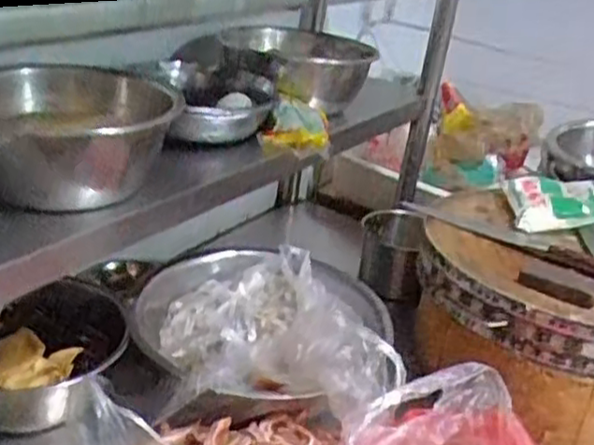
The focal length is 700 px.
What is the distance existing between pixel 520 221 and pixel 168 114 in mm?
611

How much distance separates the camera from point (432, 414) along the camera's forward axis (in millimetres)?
691

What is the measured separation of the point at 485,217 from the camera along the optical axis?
1.142 metres

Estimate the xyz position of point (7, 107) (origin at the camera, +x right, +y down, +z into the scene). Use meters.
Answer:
(-0.318, -0.126, 0.760)

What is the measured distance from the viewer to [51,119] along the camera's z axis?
31.33 inches

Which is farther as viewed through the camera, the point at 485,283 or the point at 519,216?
the point at 519,216

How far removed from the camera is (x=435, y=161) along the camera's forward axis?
1779 mm

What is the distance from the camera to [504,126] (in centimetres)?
187.3

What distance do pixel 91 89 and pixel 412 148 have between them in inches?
39.39

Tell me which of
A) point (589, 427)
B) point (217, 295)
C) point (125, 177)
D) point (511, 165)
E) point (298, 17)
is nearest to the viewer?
point (125, 177)

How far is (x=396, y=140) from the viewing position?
1659 mm

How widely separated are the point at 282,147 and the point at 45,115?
31.6 cm

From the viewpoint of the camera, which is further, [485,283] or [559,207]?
[559,207]

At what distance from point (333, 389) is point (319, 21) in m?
0.974

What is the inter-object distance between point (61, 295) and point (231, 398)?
0.251 meters

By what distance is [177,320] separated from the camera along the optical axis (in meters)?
1.009

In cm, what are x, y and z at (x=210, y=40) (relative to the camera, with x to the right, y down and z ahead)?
(-14.5, -30.7, 118.4)

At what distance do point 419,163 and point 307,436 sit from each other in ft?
3.509

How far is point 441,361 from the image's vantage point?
1.034m

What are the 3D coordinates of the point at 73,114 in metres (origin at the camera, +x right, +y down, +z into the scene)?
(-0.259, -0.125, 0.806)

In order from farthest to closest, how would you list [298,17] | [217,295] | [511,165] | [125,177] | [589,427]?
[511,165], [298,17], [217,295], [589,427], [125,177]

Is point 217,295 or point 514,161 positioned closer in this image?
point 217,295

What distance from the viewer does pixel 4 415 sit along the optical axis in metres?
0.810
